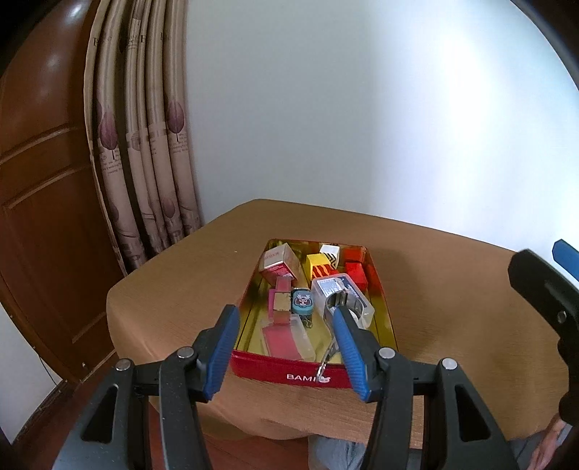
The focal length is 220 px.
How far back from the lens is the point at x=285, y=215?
63 cm
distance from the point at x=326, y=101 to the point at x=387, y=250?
45 cm
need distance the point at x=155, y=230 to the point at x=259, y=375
75 cm
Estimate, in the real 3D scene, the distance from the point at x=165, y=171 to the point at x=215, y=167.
22 cm
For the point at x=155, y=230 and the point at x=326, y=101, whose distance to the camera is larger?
the point at x=155, y=230
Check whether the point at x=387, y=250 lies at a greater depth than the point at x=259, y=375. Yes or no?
yes
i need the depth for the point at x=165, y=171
71 cm
